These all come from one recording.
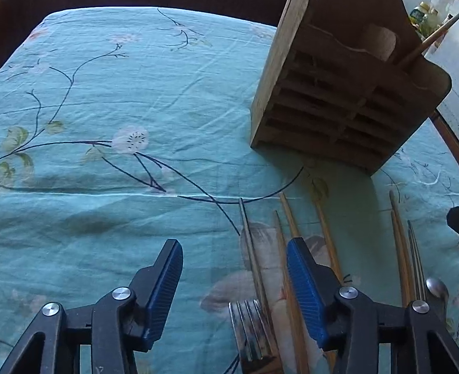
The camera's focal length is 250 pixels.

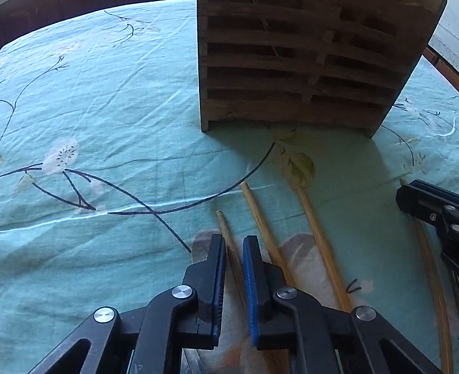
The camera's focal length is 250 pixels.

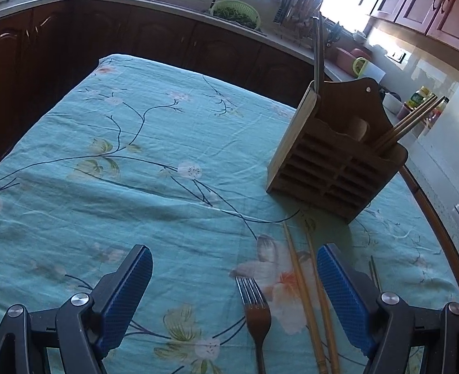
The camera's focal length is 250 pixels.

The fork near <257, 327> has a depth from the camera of 20cm.
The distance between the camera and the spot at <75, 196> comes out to 23cm.
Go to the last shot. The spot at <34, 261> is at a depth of 16cm.
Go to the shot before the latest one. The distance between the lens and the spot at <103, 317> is 7cm.
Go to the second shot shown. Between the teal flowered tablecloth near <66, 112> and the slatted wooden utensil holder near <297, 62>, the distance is 19cm.
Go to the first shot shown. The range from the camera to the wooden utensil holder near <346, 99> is 18cm.
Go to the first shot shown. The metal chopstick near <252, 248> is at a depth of 18cm.
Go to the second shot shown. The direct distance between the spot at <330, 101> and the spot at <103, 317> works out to 18cm.
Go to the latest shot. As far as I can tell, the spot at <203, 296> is 21cm from the camera.
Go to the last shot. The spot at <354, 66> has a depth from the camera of 127cm.
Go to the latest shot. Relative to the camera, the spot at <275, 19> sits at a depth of 146cm.
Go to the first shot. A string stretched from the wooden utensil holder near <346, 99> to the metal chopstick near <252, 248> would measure 14cm.
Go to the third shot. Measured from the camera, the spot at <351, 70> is 138cm away.
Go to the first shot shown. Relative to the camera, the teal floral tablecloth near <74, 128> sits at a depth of 19cm.
